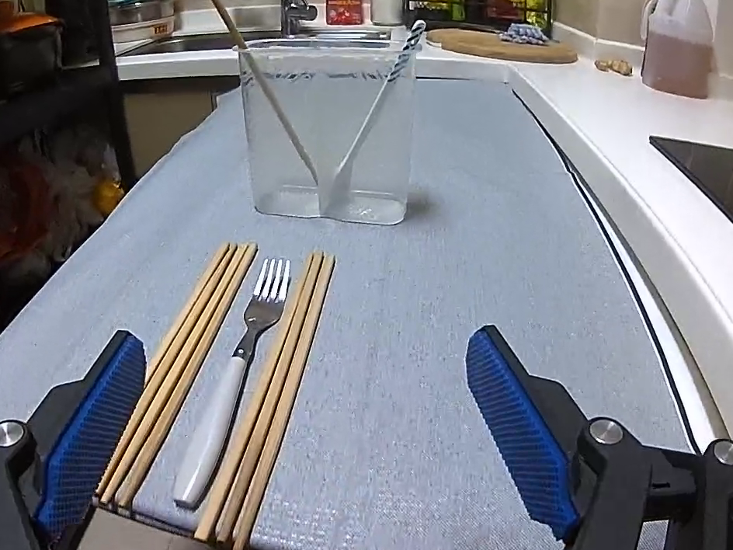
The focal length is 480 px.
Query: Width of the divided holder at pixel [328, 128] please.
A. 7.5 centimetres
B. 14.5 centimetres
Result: B
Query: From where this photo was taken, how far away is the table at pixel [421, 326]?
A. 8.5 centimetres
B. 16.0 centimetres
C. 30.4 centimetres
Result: C
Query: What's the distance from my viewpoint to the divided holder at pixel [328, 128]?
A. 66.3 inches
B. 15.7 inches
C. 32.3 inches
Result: B
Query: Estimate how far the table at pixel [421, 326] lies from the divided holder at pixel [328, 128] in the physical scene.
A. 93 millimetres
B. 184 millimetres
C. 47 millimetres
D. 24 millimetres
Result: B
